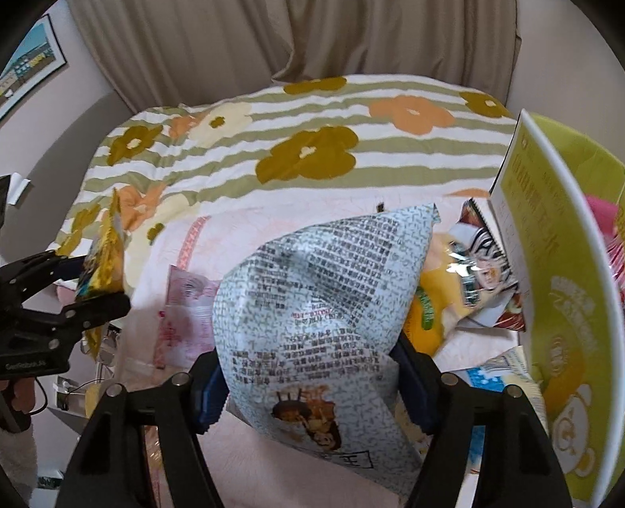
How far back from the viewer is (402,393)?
0.078m

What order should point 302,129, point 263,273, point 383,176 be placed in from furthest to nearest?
1. point 302,129
2. point 383,176
3. point 263,273

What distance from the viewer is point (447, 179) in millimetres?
481

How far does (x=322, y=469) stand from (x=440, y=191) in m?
0.526

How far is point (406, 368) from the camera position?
8.0cm

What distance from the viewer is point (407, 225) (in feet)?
0.281

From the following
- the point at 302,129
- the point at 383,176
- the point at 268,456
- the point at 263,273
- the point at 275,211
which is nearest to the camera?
the point at 263,273

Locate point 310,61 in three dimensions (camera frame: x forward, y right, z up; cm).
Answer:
(93.7, -1.2, 96.0)

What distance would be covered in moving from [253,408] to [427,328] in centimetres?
11.1

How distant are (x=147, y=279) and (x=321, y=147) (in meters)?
0.539

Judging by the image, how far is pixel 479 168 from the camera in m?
0.486

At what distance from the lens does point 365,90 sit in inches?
30.58

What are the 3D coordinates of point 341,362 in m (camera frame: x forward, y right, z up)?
(0.070, 0.009, -0.034)

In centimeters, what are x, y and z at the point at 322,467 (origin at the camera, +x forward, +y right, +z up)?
(12.0, 0.7, -14.7)

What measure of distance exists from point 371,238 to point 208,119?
1.063 metres

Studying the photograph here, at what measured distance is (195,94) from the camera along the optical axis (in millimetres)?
1105

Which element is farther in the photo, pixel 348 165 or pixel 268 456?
pixel 348 165

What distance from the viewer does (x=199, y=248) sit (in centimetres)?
24.4

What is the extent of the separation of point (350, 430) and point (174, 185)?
31.37 inches

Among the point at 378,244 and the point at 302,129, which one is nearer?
the point at 378,244

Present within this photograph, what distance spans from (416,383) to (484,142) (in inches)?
30.75

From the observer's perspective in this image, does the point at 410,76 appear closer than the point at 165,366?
No

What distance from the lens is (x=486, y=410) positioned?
0.170 feet
